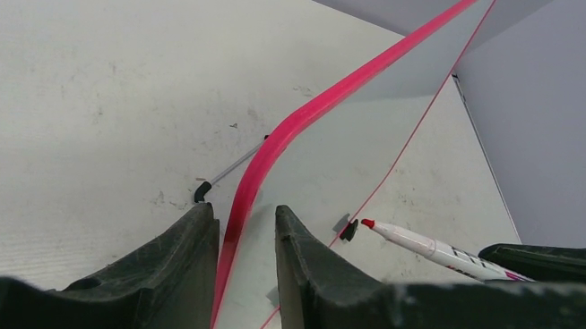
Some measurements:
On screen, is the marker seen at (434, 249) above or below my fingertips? Below.
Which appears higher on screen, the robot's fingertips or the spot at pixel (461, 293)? The robot's fingertips.
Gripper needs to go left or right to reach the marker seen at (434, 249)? Right.
